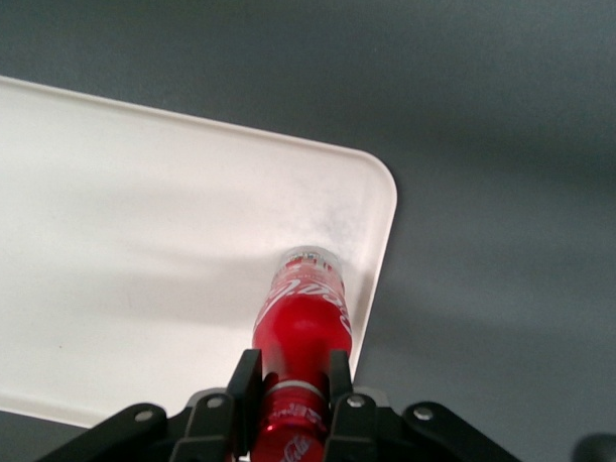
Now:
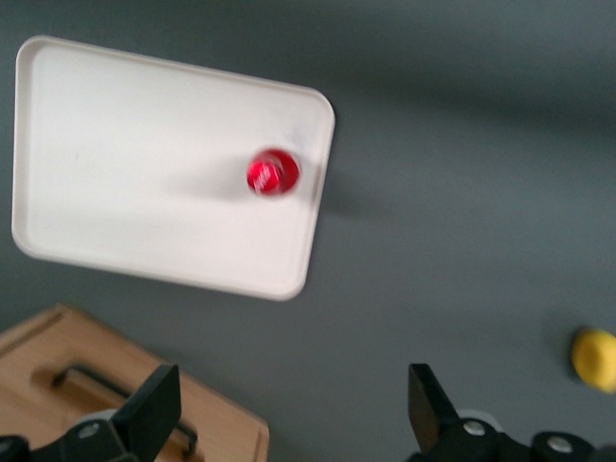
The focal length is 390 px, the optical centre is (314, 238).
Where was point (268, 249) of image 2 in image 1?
hidden
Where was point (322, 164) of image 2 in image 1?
[372, 272]
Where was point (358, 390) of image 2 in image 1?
out of view
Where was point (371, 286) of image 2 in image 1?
hidden
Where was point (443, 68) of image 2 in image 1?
[582, 116]
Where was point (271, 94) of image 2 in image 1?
[293, 155]
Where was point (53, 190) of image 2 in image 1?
out of view
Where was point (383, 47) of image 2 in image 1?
[482, 82]
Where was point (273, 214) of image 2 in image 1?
hidden
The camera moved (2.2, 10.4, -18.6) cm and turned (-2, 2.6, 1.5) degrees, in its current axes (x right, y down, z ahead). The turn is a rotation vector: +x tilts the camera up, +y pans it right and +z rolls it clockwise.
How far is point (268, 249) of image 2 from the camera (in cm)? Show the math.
Same point in image 1: hidden, so can't triangulate
Depth by eye ≈ 51.0 cm
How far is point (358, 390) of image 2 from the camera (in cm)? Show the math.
Same point in image 1: out of view, so can't triangulate
Depth by eye ≈ 55.8 cm
